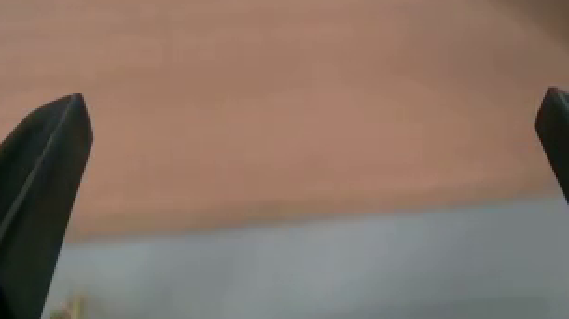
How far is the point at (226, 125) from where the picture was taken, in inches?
Around 13.5in.
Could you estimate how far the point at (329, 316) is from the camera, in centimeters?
Around 40.2cm.
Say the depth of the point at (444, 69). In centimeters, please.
Around 38.1cm.
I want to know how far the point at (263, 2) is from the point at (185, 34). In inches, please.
Around 2.7in.
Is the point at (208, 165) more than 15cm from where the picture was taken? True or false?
True.
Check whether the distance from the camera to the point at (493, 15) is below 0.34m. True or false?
False.
